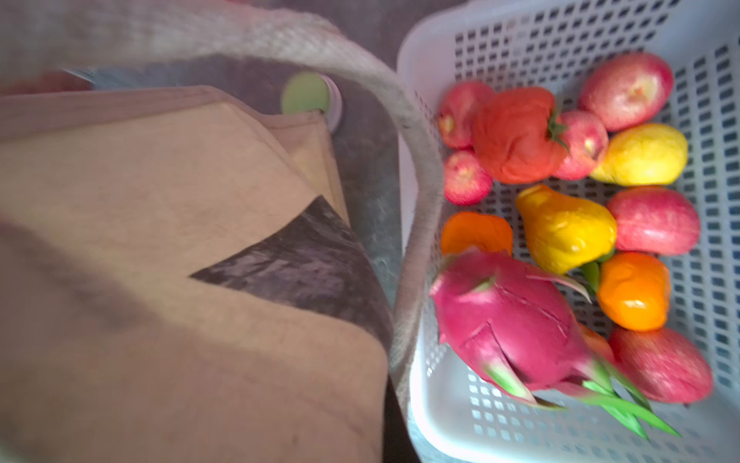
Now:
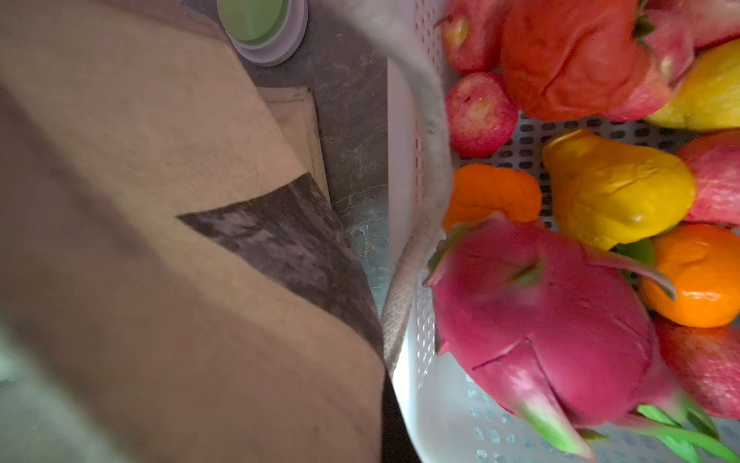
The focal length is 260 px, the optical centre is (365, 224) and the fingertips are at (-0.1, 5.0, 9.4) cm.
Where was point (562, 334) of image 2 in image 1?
[508, 320]
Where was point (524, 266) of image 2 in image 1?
[484, 278]
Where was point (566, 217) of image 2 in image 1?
[532, 249]
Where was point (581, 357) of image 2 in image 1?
[521, 334]
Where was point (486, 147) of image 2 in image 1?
[471, 200]
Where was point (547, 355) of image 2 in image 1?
[500, 333]
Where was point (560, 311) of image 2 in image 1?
[506, 305]
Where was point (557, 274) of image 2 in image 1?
[505, 283]
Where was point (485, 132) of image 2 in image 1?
[469, 190]
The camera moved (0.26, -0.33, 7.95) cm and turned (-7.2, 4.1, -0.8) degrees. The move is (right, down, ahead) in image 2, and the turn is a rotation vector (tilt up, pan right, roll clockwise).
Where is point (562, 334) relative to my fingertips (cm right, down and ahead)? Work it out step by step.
Match in image 1: (508, 320)
Lens distortion: small
With the camera's turn undone = (508, 320) rotated by (7.2, -4.1, 0.8) degrees = (479, 283)
Shift in x = 479 − 562 = -83 px
Pixels from centre = 479 − 365 = 114 px
Depth = (focal length × move right − pixels from centre × move ahead) ÷ shift = (260 × 0.26 − 114 × 7.95) ÷ (-83) = (67.6 − 906.3) ÷ (-83) = -838.7 ÷ (-83) = 10.1 cm
Right of the camera ≈ 7.7 cm
Down from the camera ≈ 4.0 cm
From the fingertips = (right, down, depth) − fingertips = (7.7, 4.0, 10.1) − (-0.1, 5.0, 9.4) = (7.8, -1.0, 0.7) cm
Between the fingers? no
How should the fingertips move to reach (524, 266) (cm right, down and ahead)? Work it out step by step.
Match in image 1: (484, 278)
Lens distortion: small
With the camera's turn undone = (484, 278) rotated by (7.2, -4.1, 0.8) degrees = (460, 245)
Shift in x = 460 − 524 = -64 px
Pixels from centre = 460 − 365 = 95 px
Depth = (focal length × move right − pixels from centre × move ahead) ÷ shift = (260 × 0.26 − 95 × 7.95) ÷ (-64) = (67.6 − 755.25) ÷ (-64) = -687.65 ÷ (-64) = 10.7 cm
Right of the camera = (x − centre x) × depth ÷ focal length = (524 − 365) × 10.7 ÷ 260 = 6.5 cm
Down from the camera = (y − centre y) × depth ÷ focal length = (266 − 224) × 10.7 ÷ 260 = 1.7 cm
From the fingertips = (right, down, depth) − fingertips = (6.5, 1.7, 10.7) − (-0.1, 5.0, 9.4) = (6.6, -3.3, 1.3) cm
Between the fingers? no
